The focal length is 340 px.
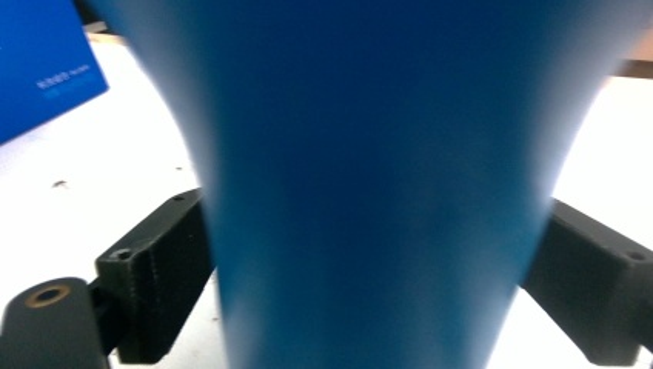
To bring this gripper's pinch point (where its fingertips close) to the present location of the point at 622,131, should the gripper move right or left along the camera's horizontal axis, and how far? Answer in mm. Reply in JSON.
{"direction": "right", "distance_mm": 212}

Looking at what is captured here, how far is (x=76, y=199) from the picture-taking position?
0.205 metres

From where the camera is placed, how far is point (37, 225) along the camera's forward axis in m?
0.188

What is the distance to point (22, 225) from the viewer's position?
18.9 cm

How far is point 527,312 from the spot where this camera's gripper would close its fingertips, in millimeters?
95

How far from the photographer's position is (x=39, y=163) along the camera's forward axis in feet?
0.771

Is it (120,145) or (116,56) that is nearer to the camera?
(120,145)

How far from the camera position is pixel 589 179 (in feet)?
0.679

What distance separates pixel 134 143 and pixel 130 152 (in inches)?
0.50

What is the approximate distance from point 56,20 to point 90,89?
0.060 meters

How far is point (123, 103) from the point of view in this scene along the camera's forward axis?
1.007 ft

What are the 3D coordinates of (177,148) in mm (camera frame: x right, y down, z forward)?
(-109, -26, 246)

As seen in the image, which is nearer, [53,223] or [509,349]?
[509,349]

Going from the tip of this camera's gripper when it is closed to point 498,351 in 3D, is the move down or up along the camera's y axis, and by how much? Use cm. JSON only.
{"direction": "down", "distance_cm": 5.8}

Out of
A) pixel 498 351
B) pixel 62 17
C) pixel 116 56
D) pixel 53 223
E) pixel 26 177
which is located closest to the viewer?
pixel 498 351

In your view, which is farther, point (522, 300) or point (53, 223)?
point (53, 223)

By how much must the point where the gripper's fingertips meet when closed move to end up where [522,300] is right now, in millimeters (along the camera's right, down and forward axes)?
(74, 43, 28)

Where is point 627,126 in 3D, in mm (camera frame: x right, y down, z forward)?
(229, -43, 252)

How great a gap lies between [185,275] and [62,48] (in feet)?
1.019

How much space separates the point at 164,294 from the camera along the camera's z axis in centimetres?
6.8

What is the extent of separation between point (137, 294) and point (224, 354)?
8.5 cm

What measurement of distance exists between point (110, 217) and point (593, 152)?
312 millimetres

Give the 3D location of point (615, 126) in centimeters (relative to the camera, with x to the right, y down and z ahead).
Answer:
(22.0, -4.4, 25.3)

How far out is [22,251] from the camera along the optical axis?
17.4cm

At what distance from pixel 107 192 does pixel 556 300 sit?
233 millimetres

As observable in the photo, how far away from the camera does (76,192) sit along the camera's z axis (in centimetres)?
21.0

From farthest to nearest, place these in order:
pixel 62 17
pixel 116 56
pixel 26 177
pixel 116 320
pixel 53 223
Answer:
pixel 116 56 > pixel 62 17 > pixel 26 177 > pixel 53 223 > pixel 116 320
